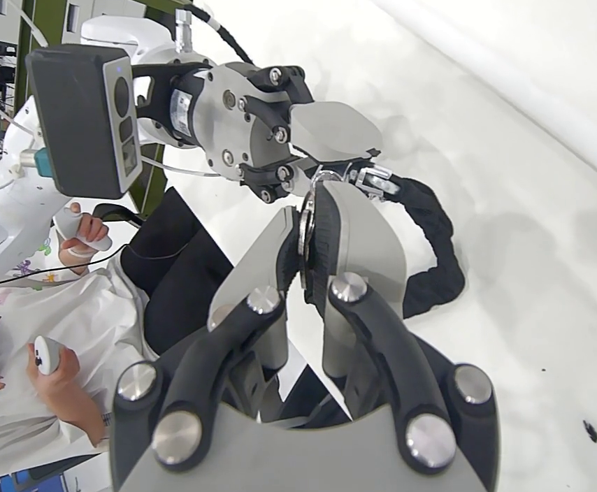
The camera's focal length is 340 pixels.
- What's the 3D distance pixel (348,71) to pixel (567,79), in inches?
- approx. 7.7 in
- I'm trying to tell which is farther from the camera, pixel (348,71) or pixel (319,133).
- pixel (348,71)
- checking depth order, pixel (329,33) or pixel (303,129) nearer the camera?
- pixel (303,129)
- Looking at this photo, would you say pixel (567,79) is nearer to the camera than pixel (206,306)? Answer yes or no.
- yes
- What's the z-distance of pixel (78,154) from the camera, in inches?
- approx. 5.9 in
